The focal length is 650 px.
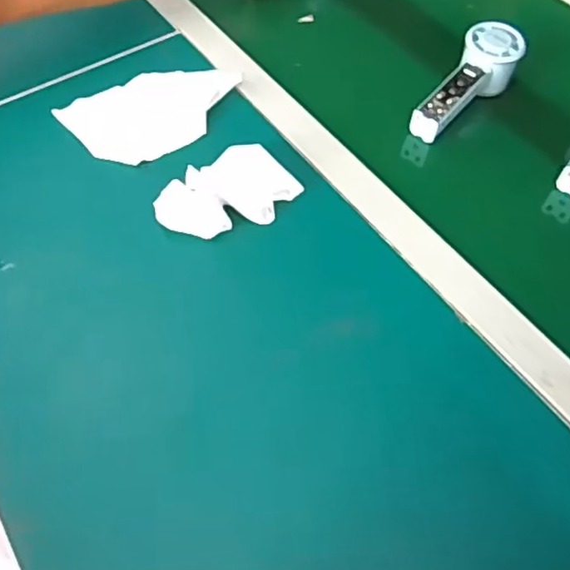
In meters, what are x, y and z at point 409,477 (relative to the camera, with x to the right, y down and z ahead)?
(0.083, 0.125, 0.487)

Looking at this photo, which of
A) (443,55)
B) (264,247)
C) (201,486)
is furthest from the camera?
(443,55)

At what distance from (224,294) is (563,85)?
0.459m

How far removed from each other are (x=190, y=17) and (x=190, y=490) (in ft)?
1.609

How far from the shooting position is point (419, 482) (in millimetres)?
486

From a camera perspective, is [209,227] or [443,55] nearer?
[209,227]

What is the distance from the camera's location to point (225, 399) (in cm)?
49.4

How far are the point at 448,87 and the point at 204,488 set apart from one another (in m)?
0.427

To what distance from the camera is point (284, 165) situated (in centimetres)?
59.9

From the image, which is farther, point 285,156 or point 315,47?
point 315,47

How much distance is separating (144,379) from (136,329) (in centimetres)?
4.0

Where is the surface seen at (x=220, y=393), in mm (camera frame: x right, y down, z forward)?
(-49, 74, 495)

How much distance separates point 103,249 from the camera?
53.8cm

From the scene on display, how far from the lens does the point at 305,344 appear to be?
51.4 cm

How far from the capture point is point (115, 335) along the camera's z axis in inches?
19.80

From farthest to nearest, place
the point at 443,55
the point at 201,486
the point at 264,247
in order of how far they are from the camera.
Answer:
the point at 443,55
the point at 264,247
the point at 201,486

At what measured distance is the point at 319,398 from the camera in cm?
50.2

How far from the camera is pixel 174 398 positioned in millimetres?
488

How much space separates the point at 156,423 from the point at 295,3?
53.0 cm

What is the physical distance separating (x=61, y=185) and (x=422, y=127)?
34.9cm

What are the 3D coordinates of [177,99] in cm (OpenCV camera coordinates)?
(-10.9, -18.7, 62.6)

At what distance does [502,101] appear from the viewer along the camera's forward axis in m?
0.709
